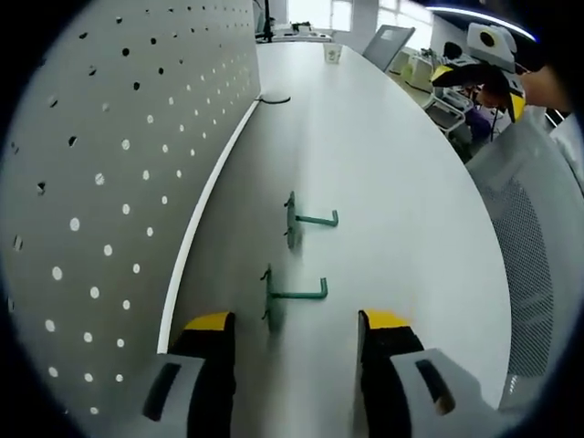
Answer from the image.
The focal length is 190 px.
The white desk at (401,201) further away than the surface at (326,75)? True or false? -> False
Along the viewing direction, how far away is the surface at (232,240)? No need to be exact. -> 0.15 metres
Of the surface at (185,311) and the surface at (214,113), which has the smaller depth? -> The surface at (185,311)
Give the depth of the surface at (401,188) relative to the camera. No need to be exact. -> 0.18 metres
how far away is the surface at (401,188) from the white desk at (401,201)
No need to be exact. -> 0.02 metres
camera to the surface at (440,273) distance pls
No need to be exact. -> 0.13 metres
